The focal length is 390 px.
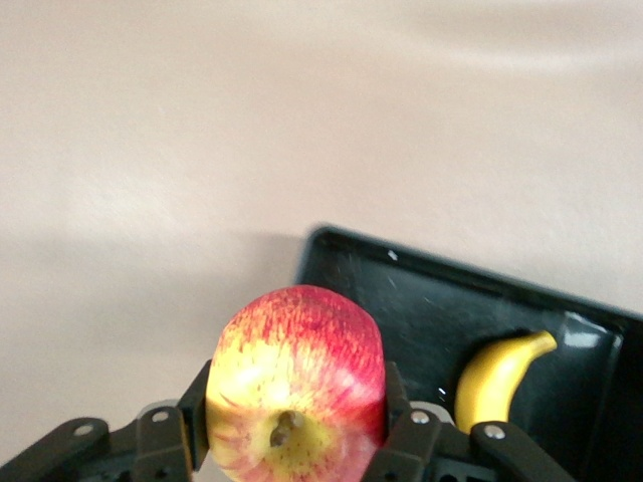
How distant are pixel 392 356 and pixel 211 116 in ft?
0.915

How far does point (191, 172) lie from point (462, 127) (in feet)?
0.836

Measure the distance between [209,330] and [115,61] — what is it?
26.5 cm

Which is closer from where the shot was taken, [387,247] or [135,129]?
[387,247]

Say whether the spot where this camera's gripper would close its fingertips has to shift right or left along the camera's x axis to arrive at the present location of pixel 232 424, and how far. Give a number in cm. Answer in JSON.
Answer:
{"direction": "left", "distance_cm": 1.8}

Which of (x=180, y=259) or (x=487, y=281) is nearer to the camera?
(x=487, y=281)

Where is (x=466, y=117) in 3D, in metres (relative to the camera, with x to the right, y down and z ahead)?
(0.132, -0.118, 0.359)

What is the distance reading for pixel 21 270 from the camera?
0.361 m

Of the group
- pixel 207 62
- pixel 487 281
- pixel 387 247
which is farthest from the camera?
pixel 207 62

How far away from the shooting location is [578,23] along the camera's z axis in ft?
1.175

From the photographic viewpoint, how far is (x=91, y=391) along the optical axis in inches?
14.27

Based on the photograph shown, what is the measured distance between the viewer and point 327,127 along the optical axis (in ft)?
1.178

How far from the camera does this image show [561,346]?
0.363 metres

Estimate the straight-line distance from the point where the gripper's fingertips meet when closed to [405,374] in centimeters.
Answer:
22.4

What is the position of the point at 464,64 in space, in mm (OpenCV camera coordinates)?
(130, -168, 359)

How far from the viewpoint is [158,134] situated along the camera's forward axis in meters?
0.359

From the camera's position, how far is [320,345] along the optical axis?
125 millimetres

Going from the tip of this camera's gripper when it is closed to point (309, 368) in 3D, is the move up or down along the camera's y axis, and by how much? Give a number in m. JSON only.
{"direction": "up", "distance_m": 0.024}

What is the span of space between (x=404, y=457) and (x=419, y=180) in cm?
30.0

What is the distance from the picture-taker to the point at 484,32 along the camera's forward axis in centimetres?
35.8

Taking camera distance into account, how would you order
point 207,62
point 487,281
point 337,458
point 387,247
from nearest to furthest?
point 337,458
point 387,247
point 487,281
point 207,62

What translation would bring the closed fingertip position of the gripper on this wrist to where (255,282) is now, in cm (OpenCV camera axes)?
(-5.4, -2.8, 19.7)

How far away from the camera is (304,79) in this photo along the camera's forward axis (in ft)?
1.177

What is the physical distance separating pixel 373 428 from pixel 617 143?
383mm

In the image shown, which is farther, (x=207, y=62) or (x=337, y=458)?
(x=207, y=62)

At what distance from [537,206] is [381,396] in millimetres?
306

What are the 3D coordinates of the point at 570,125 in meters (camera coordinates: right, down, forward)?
(0.229, -0.112, 0.360)
